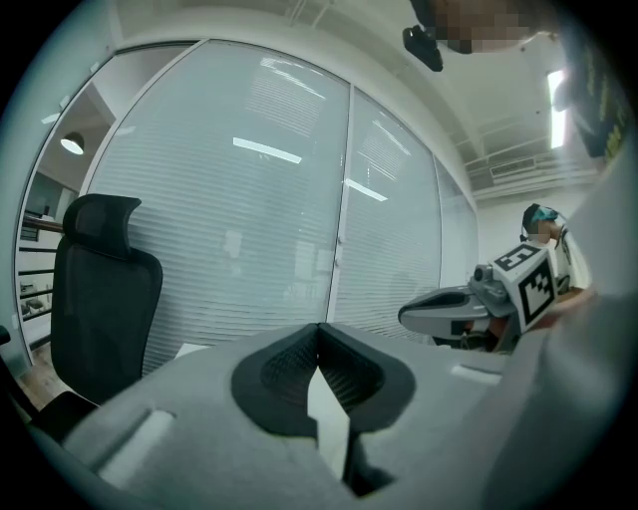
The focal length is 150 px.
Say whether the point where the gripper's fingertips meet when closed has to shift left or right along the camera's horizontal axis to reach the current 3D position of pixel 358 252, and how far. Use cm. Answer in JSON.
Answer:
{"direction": "right", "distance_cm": 16.6}

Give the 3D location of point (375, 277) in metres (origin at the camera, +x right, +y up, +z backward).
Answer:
(0.274, -0.117, -0.711)

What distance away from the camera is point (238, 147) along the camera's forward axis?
0.444 metres

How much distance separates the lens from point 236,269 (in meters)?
0.452

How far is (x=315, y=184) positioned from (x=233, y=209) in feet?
1.076

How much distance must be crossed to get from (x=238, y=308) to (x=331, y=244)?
0.416m

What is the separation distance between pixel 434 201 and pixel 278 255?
4.381ft

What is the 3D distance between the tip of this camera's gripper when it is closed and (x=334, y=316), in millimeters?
539

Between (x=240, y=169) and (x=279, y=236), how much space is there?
27.9 cm

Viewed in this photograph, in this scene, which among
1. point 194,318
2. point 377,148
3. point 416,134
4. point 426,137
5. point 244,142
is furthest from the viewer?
point 426,137

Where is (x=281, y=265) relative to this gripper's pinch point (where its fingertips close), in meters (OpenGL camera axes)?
(-0.142, 0.012, -0.409)

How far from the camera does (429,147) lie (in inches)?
45.89

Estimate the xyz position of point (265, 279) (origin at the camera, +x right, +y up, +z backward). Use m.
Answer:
(-0.185, -0.088, -0.494)

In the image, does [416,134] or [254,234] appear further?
[416,134]

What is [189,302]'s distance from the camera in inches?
14.91

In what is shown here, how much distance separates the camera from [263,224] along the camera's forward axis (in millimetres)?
493

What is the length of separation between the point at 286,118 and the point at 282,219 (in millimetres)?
477

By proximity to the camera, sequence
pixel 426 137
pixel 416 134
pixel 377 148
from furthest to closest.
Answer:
pixel 426 137, pixel 416 134, pixel 377 148

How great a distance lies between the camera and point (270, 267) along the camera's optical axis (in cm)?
50.2

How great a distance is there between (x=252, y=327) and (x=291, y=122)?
2.777ft

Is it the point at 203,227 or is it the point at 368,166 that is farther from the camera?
the point at 368,166

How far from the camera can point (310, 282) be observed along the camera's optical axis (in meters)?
0.565

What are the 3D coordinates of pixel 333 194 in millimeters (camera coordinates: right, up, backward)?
(59, 254, -618)

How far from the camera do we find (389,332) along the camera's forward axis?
2.519 feet

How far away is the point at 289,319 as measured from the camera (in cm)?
52.3

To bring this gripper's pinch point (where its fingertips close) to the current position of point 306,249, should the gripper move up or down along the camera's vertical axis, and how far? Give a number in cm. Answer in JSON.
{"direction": "up", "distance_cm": 6.9}

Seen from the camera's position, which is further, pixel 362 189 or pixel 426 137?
pixel 426 137
